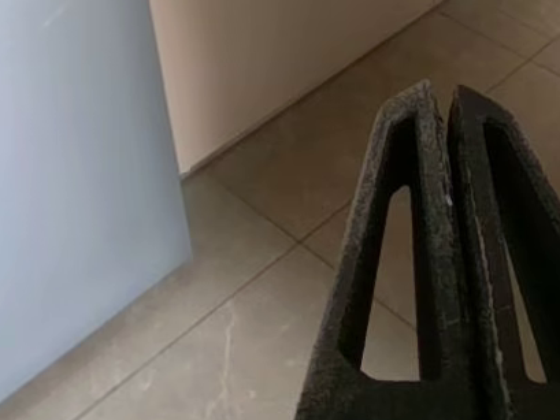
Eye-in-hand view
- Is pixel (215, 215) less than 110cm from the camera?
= no
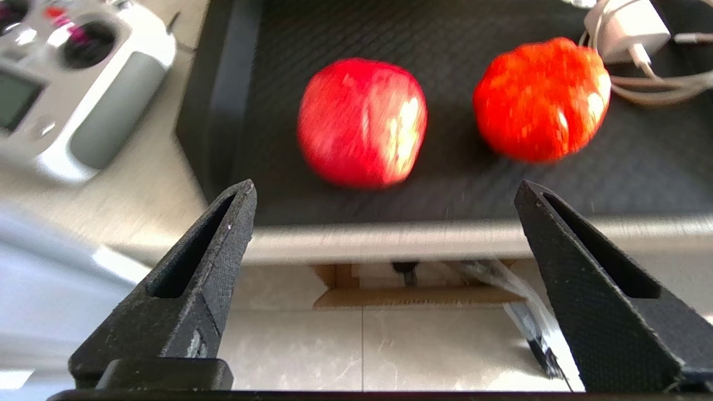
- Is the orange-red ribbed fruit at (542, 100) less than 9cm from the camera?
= no
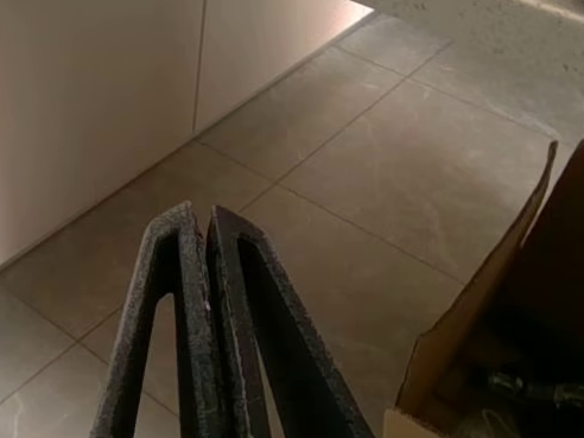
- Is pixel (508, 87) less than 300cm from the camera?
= yes
